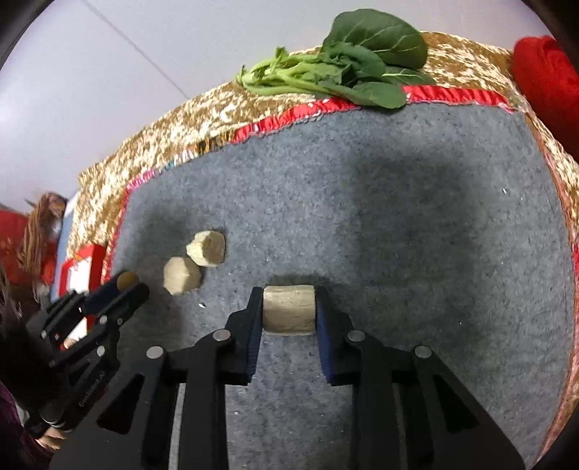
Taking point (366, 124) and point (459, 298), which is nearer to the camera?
point (459, 298)

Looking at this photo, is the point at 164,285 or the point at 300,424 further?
the point at 164,285

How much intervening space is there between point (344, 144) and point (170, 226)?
149 millimetres

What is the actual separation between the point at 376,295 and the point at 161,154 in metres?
0.254

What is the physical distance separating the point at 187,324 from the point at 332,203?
0.433 feet

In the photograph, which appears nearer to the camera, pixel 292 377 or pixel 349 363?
pixel 349 363

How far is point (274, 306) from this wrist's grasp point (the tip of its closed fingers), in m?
0.023

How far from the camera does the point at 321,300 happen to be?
0.103 m

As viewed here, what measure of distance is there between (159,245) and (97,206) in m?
0.251

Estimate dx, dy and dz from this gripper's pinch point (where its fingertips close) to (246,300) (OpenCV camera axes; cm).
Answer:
(-2.7, 0.1, 0.2)

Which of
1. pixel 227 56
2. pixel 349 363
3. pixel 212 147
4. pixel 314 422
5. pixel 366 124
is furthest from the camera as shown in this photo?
pixel 227 56

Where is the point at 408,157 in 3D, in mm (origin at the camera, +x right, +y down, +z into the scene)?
(68, -46, 107)

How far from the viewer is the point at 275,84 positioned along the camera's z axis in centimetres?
17.7

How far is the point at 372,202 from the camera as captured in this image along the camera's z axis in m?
0.113

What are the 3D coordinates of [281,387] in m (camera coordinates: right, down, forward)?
(-0.003, 0.084, 0.107)

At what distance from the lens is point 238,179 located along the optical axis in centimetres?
15.3

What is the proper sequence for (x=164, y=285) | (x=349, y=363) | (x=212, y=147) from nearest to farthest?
(x=349, y=363)
(x=164, y=285)
(x=212, y=147)

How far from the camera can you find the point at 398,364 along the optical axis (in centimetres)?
6.4

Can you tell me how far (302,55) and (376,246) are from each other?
0.566 feet

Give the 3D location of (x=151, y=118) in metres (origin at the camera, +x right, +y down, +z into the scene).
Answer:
(-0.215, -0.192, 0.265)

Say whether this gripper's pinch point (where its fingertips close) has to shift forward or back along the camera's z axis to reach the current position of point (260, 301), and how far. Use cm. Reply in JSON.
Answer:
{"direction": "back", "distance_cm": 2.3}

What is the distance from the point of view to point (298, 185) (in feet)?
0.436

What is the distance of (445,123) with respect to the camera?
0.097 m

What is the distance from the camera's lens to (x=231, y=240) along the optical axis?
0.146 meters

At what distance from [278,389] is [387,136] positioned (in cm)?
16.1

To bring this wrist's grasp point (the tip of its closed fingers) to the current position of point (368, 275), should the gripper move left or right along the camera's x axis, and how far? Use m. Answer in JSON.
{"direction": "right", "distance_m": 0.041}

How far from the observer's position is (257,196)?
0.471 feet
